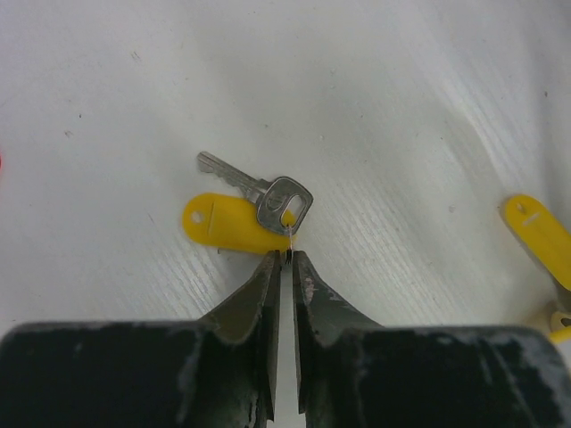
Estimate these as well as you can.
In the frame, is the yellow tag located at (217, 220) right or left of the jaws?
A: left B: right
A: left
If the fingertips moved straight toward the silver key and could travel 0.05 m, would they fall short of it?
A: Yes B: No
B: No
